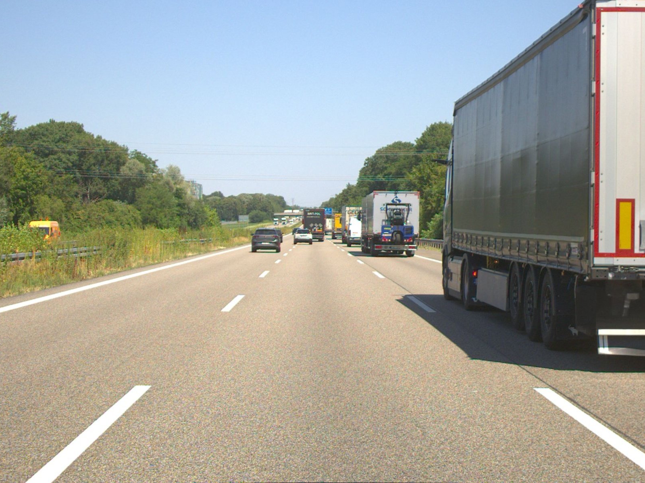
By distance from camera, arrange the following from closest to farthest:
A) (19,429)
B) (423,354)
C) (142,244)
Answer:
(19,429) < (423,354) < (142,244)

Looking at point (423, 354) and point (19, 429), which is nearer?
point (19, 429)

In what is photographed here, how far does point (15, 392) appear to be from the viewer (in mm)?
12807

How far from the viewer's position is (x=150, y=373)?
1483 cm

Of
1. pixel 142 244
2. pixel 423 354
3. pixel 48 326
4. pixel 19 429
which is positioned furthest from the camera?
pixel 142 244

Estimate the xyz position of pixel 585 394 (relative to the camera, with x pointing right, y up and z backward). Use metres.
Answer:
(2.51, -1.45, -13.15)

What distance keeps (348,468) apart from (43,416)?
339 cm

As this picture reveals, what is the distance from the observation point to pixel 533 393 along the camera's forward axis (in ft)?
43.4

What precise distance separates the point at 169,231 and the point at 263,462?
57887 mm

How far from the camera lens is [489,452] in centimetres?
966

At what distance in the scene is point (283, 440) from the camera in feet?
33.1

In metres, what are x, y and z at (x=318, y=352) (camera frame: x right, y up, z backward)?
(-0.05, -1.39, -17.31)

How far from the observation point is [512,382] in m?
14.1

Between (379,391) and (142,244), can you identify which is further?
(142,244)

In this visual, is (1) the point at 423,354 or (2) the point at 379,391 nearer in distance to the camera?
(2) the point at 379,391

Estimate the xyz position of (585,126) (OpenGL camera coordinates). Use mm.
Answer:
(2508, 1086, -13162)

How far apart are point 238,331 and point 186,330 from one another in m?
0.78

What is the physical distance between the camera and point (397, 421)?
36.6 feet

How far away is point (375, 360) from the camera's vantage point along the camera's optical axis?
53.3 feet

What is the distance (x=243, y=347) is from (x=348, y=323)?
502 centimetres

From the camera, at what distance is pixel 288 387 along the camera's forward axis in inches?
529

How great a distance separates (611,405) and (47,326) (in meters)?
11.3

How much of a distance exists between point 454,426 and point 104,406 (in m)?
3.14
